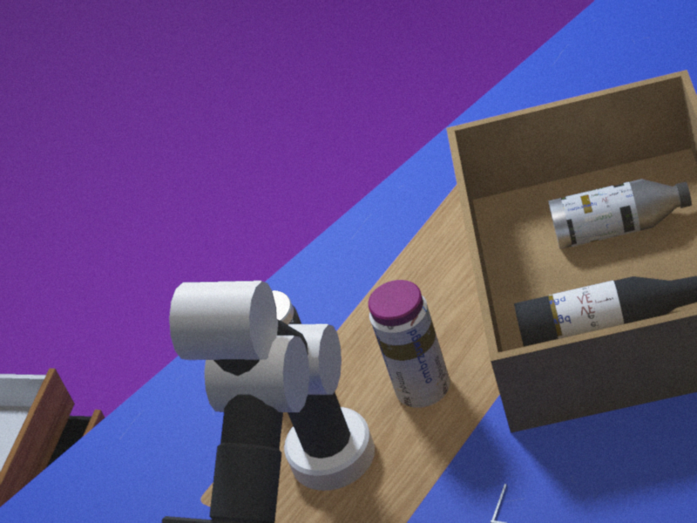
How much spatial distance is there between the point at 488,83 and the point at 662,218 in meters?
1.822

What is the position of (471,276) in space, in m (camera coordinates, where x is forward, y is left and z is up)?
(1.990, -0.150, -0.019)

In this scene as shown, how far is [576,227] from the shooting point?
1939 mm

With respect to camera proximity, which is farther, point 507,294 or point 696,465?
point 507,294

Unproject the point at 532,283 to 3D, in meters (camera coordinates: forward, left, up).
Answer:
(1.952, -0.220, -0.027)

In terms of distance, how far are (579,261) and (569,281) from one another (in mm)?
33

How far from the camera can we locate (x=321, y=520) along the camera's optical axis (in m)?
1.778

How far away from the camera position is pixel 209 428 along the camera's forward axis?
1917mm

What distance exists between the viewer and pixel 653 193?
76.11 inches

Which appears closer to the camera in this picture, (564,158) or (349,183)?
(564,158)

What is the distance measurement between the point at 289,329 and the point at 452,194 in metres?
0.519

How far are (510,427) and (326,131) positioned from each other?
6.664 feet

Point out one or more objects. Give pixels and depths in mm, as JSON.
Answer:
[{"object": "jar", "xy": [409, 343], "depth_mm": 1780}]

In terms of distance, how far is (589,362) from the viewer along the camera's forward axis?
1732 millimetres

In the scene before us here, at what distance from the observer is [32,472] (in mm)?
2703

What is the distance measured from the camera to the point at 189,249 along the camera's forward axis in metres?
3.573

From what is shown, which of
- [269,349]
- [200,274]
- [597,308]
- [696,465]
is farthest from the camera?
[200,274]

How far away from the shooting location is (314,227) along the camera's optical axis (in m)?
3.523
